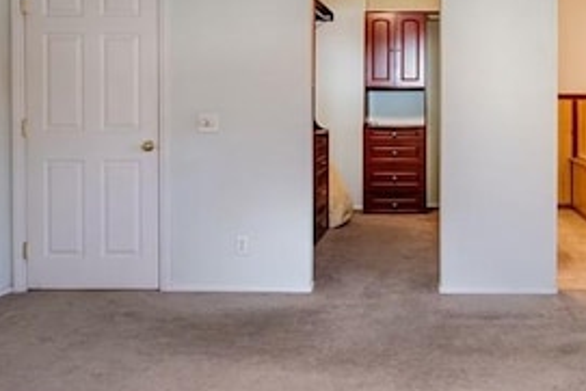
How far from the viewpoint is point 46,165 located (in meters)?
4.58

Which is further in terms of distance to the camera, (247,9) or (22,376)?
(247,9)

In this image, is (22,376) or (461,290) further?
(461,290)

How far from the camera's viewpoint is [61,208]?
15.1 feet

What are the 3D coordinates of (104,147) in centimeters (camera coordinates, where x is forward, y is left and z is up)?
(449, 115, 33)

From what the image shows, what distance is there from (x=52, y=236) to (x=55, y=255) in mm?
125

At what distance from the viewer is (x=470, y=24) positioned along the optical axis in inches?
151

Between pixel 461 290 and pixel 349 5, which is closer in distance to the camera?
pixel 461 290

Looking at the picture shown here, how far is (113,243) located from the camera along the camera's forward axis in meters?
4.55

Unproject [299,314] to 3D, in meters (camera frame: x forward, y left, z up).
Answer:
(3.89, -0.07, -0.66)

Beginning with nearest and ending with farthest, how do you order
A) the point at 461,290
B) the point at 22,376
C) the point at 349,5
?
the point at 22,376 < the point at 461,290 < the point at 349,5

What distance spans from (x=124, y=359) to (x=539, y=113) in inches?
103

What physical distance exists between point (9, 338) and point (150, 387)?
1112mm

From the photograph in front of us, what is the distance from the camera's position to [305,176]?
167 inches

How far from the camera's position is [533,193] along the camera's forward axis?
3890mm

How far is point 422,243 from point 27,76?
10.4 feet

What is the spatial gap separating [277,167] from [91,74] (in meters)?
1.33

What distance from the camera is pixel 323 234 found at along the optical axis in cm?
598

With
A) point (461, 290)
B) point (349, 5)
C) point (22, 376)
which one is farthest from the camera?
point (349, 5)

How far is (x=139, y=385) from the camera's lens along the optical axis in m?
3.09

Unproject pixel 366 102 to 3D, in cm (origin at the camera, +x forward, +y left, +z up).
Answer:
(711, -83, 103)

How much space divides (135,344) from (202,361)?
0.46 meters

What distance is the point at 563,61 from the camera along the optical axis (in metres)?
7.00
